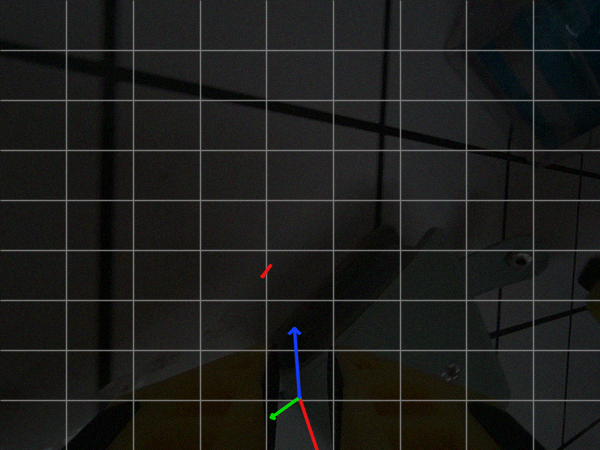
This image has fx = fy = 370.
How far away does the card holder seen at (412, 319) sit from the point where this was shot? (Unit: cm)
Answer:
12.6 cm
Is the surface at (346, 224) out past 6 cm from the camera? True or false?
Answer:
true
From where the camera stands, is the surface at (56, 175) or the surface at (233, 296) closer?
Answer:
the surface at (56, 175)
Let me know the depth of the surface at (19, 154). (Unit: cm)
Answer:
8.6 cm
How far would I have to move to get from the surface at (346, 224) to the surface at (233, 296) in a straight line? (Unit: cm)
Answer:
5.1 cm
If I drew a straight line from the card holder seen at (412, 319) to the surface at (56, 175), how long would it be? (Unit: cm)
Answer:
11.4 cm
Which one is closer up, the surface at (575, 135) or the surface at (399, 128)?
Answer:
the surface at (399, 128)
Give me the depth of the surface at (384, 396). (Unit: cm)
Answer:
7.0 cm
